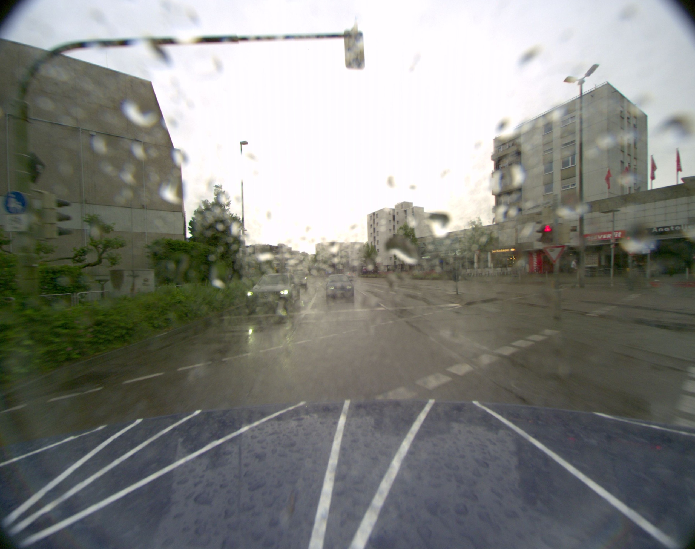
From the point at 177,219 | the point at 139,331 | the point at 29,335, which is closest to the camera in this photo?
the point at 29,335

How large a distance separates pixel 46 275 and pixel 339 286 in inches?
470

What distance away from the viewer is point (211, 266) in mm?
20242

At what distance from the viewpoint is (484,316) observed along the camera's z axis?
847 cm

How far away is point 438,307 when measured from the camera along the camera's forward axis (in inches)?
431

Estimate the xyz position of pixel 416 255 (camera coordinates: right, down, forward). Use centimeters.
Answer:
(1385, -381, 5005)

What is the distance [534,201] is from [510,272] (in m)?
13.6

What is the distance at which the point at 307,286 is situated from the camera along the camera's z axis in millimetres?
26815

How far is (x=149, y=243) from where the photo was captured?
17716mm

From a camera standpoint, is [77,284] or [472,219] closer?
[77,284]

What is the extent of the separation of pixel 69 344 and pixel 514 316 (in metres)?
11.1

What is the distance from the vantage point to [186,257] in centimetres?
1651

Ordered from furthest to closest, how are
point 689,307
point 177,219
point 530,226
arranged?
point 530,226, point 177,219, point 689,307

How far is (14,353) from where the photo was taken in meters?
3.81

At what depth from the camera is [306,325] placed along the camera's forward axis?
26.5 ft

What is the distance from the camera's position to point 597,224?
85.1ft

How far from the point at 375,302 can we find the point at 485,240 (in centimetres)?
3209

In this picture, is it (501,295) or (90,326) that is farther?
(501,295)

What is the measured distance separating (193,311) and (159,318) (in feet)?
4.00

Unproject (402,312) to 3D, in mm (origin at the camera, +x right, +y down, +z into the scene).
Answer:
(2235, 1524, 10081)

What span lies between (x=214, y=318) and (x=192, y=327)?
1.37m

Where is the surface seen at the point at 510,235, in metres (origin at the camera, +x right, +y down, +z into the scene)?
(23.67, -5.61, 36.12)
